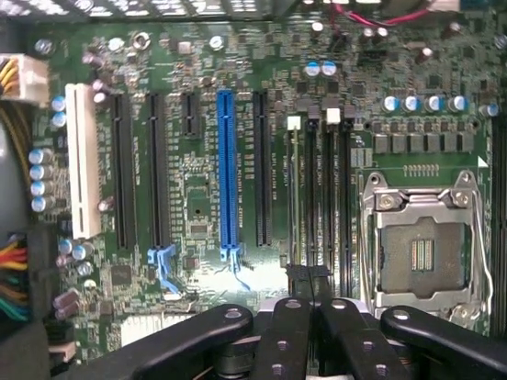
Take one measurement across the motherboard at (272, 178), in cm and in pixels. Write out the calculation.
Real size ≈ 27.3 cm
Opposite edges: (33, 194), (491, 164)
Size in pixels = √((491 - 33)² + (194 - 164)²) = 459 px
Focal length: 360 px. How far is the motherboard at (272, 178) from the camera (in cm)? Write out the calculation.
Depth = focal length × real size / size in pixels = 360 × 27.3 / 459 = 21.4 cm
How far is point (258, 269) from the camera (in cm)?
22.0
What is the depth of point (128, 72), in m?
0.212
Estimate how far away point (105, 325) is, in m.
0.219
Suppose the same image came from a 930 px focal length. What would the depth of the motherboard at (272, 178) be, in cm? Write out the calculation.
Depth = focal length × real size / size in pixels = 930 × 27.3 / 459 = 55.3 cm
